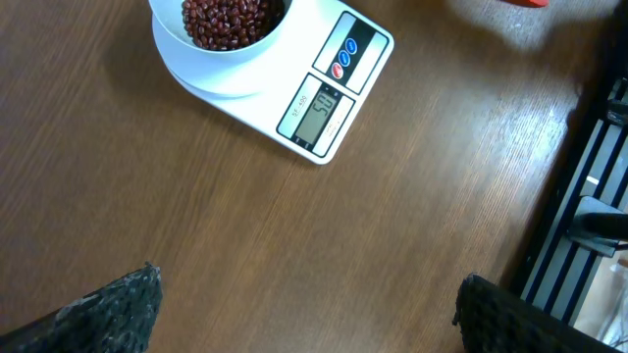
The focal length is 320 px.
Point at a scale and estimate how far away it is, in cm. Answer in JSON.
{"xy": [292, 91], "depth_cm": 31.3}
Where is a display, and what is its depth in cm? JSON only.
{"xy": [324, 104], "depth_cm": 31.7}
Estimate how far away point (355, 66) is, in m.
0.321
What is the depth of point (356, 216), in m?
0.330
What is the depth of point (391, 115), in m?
0.337
